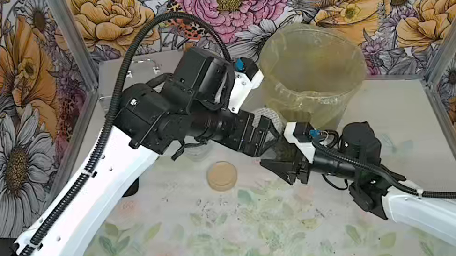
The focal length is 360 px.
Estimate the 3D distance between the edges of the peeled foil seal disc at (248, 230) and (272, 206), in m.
0.086
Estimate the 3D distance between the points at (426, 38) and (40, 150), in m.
1.206
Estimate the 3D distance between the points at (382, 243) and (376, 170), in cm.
29.5
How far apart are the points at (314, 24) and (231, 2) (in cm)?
26.8
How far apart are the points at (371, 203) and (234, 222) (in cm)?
39.1
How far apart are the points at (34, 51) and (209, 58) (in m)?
0.699
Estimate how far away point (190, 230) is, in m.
0.895
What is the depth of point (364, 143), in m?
0.631
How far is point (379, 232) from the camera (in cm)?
89.5
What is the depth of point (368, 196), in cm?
64.3
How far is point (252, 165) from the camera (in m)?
1.022
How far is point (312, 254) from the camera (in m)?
0.862
